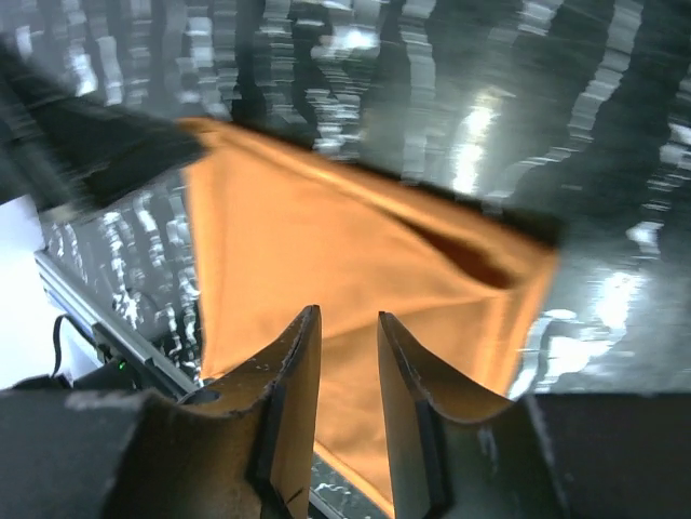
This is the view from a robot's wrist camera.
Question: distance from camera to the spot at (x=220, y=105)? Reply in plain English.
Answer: The estimated depth of the spot at (x=220, y=105) from the camera is 11.0 inches.

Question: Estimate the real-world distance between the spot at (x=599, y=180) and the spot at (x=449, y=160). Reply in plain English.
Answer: From the spot at (x=599, y=180) to the spot at (x=449, y=160) it is 2.4 inches.

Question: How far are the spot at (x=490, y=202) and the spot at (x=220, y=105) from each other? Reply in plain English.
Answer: distance from the spot at (x=490, y=202) to the spot at (x=220, y=105) is roughly 7.5 inches

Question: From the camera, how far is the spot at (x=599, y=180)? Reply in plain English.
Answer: The spot at (x=599, y=180) has a depth from the camera of 6.2 inches.

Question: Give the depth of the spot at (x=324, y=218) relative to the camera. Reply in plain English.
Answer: In this image, the depth of the spot at (x=324, y=218) is roughly 9.8 inches.

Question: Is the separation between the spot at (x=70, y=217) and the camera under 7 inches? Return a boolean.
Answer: false

